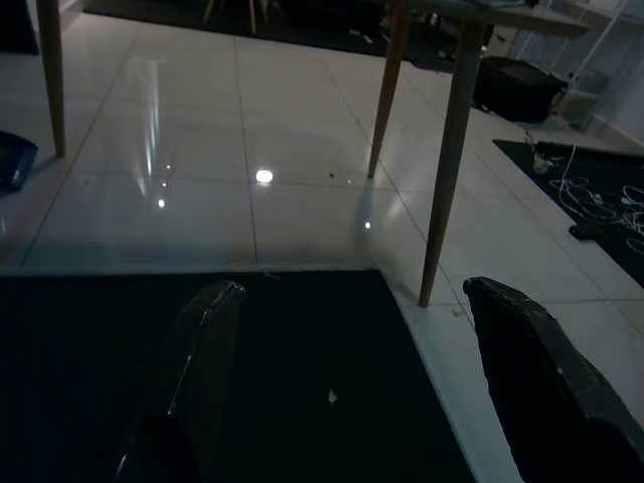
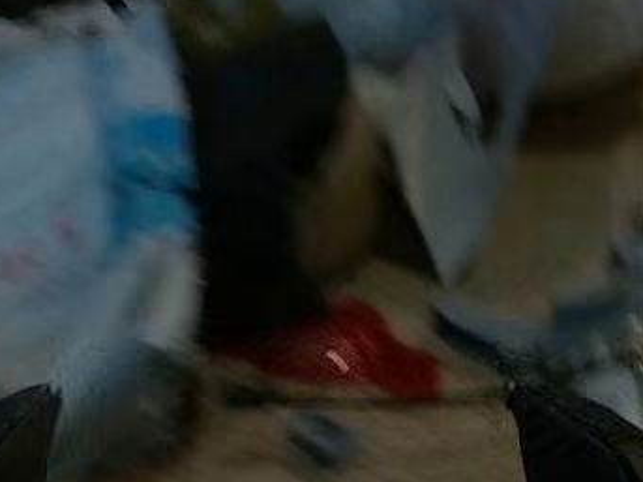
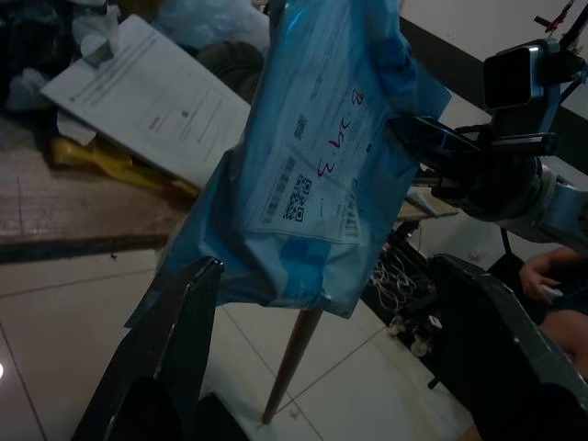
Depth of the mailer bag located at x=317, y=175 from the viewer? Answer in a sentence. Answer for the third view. The scene depth at the mailer bag located at x=317, y=175 is 22.6 cm.
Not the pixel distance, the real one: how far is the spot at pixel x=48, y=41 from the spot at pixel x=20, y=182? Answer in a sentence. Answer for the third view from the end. The distance of the spot at pixel x=48, y=41 from the spot at pixel x=20, y=182 is about 39.2 cm.
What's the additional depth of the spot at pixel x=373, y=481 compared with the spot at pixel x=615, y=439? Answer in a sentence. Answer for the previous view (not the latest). The spot at pixel x=373, y=481 sits deeper in the scene than the spot at pixel x=615, y=439, by 14.7 cm.
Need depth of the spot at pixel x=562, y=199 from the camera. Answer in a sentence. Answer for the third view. Along the camera's viewing axis, the spot at pixel x=562, y=199 is 29.3 cm out.
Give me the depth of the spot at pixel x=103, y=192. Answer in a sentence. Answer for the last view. The image puts the spot at pixel x=103, y=192 at a depth of 17.8 cm.
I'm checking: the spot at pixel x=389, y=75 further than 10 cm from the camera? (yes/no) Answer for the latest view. Yes
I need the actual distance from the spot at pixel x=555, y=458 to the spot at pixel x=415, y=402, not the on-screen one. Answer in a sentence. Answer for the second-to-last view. The real-world distance between the spot at pixel x=555, y=458 and the spot at pixel x=415, y=402 is approximately 16.5 cm.
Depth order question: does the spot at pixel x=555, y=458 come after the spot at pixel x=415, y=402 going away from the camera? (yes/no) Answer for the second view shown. No
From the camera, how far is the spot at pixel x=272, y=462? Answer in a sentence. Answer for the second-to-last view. The image puts the spot at pixel x=272, y=462 at a depth of 23.9 cm.
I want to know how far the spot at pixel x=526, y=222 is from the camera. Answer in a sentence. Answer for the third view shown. The distance between the lens and the spot at pixel x=526, y=222 is 30.2 cm.
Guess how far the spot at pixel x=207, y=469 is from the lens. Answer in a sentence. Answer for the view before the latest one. The spot at pixel x=207, y=469 is at a depth of 23.7 cm.
